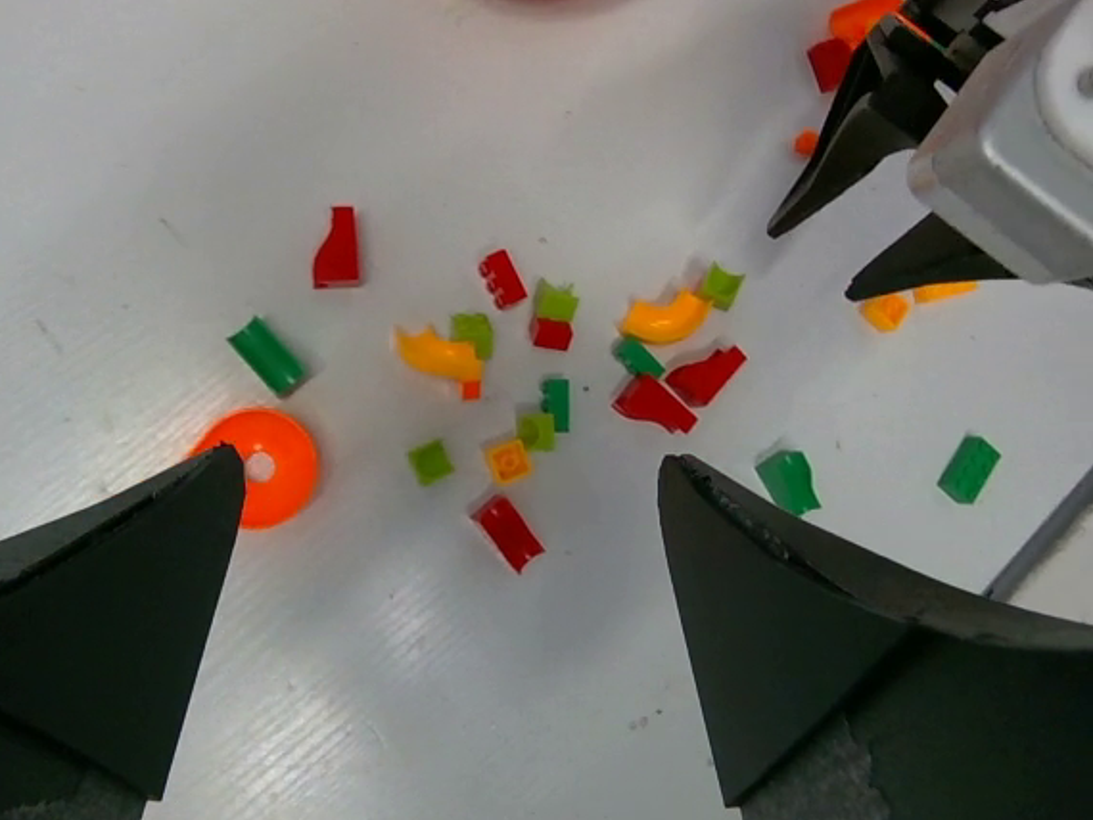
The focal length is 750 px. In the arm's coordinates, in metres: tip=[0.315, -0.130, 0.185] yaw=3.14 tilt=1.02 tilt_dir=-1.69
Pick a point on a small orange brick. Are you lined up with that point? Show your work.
Small orange brick: pixel (884, 313)
Where the gripper would land if it went straight down: (386, 467)
Error right in the picture ≈ 0.245 m
Error up in the picture ≈ 0.080 m
Picture right, in the arm's axes = (cos(yaw), sin(yaw)) = (cos(3.14), sin(3.14)) = (-1.000, 0.002)
Picture up, in the arm's axes = (-sin(yaw), cos(yaw)) = (-0.002, -1.000)
Move = error right · picture right + error up · picture up = 0.245 · (-1.000, 0.002) + 0.080 · (-0.002, -1.000) = (-0.245, -0.080) m
New position = tip + move = (0.315, -0.130) + (-0.245, -0.080) = (0.070, -0.210) m
Distance to move = √((-0.245)² + (-0.080)²) = 0.258 m
Lined up (within 0.02 m)? 0.258 ≥ 0.02, so no
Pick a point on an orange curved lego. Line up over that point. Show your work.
Orange curved lego: pixel (649, 322)
Where the gripper would land if it went straight down: (386, 467)
Error right in the picture ≈ 0.116 m
Error up in the picture ≈ 0.067 m
Picture right, in the arm's axes = (cos(yaw), sin(yaw)) = (cos(3.14), sin(3.14)) = (-1.000, 0.002)
Picture up, in the arm's axes = (-sin(yaw), cos(yaw)) = (-0.002, -1.000)
Move = error right · picture right + error up · picture up = 0.116 · (-1.000, 0.002) + 0.067 · (-0.002, -1.000) = (-0.116, -0.067) m
New position = tip + move = (0.315, -0.130) + (-0.116, -0.067) = (0.199, -0.197) m
Distance to move = √((-0.116)² + (-0.067)²) = 0.134 m
Lined up before moving (within 0.02 m)? 0.134 ≥ 0.02, so no
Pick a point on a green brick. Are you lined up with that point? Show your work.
Green brick: pixel (965, 478)
Where the gripper would land if it went straight down: (386, 467)
Error right in the picture ≈ 0.289 m
Error up in the picture ≈ -0.002 m
Picture right, in the arm's axes = (cos(yaw), sin(yaw)) = (cos(3.14), sin(3.14)) = (-1.000, 0.002)
Picture up, in the arm's axes = (-sin(yaw), cos(yaw)) = (-0.002, -1.000)
Move = error right · picture right + error up · picture up = 0.289 · (-1.000, 0.002) + (-0.002) · (-0.002, -1.000) = (-0.289, 0.003) m
New position = tip + move = (0.315, -0.130) + (-0.289, 0.003) = (0.026, -0.127) m
Distance to move = √((-0.289)² + 0.003²) = 0.289 m
Lined up (within 0.02 m)? 0.289 ≥ 0.02, so no
